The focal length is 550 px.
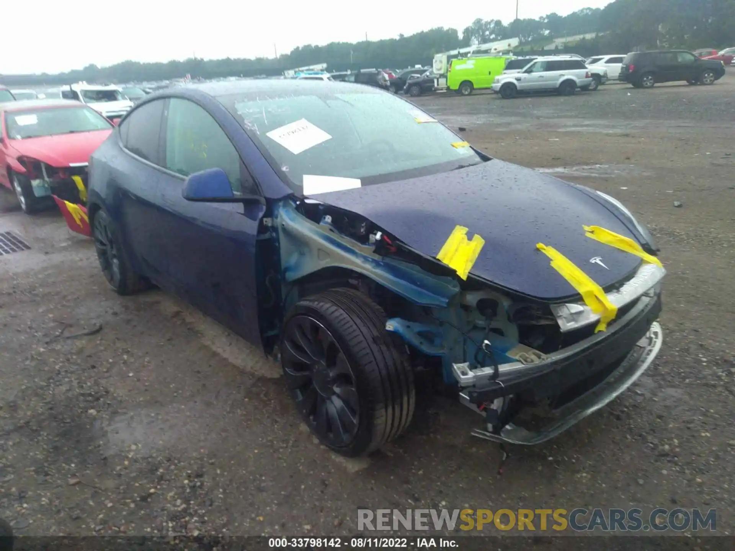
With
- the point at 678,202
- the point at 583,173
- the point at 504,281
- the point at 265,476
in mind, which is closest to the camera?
the point at 504,281

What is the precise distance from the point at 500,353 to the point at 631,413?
118 cm

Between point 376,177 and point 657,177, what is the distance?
6812 mm

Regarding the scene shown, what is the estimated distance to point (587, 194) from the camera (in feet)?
10.4

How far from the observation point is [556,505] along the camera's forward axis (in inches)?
94.7

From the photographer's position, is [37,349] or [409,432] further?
[37,349]

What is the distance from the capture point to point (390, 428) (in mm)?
2492

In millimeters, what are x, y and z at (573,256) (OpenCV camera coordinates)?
(900, -83, 2404)

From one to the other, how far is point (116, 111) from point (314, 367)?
58.6 feet

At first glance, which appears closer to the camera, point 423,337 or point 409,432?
point 423,337

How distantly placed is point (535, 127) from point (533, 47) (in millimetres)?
49280

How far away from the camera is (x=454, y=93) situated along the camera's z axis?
32.9 m

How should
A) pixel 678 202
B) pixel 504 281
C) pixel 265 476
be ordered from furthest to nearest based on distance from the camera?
pixel 678 202 > pixel 265 476 > pixel 504 281

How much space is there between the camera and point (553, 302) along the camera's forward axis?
2164 mm

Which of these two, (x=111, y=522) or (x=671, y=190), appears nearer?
(x=111, y=522)

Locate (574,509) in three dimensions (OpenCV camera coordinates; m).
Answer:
(0.89, 1.01, 2.38)

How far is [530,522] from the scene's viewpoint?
2336 mm

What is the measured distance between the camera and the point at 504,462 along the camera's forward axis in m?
2.65

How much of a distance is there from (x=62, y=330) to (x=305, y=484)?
267 cm

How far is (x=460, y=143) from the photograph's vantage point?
3.74 metres

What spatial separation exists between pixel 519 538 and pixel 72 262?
17.0 feet

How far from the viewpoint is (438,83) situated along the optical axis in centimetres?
3250

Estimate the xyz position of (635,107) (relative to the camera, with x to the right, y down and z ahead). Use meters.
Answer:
(9.05, -5.69, 18.59)
